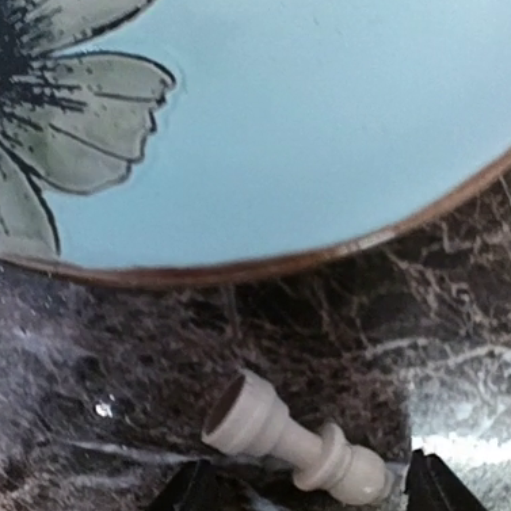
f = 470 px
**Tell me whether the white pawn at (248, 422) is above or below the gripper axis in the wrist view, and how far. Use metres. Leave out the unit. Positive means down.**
-0.018

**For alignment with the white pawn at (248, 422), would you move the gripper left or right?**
left

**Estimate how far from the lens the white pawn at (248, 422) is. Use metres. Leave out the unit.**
0.086

